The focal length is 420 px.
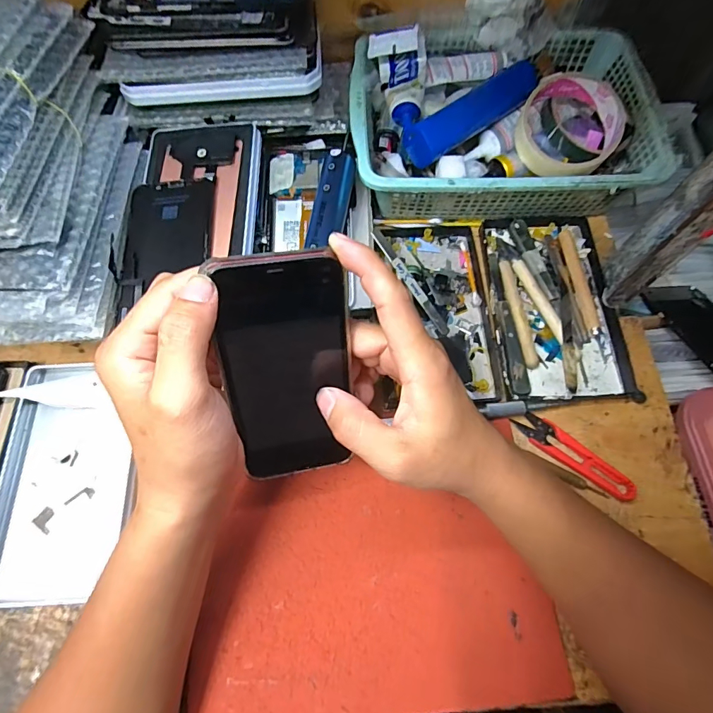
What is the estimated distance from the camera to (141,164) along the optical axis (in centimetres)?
37.5

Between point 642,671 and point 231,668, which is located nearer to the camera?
point 642,671

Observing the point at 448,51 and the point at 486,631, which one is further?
the point at 448,51

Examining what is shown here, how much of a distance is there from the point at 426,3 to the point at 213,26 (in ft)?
0.643

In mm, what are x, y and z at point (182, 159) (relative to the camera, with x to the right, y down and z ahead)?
(-155, -175, 377)

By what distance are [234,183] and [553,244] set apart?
0.300 metres

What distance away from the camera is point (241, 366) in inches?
9.61

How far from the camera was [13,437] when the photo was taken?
0.342m

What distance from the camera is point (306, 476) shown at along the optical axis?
335 mm

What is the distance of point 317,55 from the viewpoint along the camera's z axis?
37.3cm

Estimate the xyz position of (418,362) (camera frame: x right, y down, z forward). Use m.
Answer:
(0.034, 0.003, 0.229)

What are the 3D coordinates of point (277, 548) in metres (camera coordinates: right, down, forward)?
(-0.059, 0.144, 0.315)

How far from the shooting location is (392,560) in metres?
0.311

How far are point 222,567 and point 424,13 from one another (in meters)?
0.510

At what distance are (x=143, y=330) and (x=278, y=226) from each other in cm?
20.6

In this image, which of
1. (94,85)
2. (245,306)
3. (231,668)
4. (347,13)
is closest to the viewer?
(245,306)

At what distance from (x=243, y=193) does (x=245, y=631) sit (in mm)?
338

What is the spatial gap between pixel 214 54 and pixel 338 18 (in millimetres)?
130

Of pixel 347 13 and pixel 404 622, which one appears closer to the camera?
pixel 404 622

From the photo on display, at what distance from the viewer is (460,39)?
0.411m

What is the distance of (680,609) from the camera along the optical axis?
0.803 feet

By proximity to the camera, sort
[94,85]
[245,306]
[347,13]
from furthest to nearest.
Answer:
[347,13] → [94,85] → [245,306]

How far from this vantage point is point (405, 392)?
0.782ft
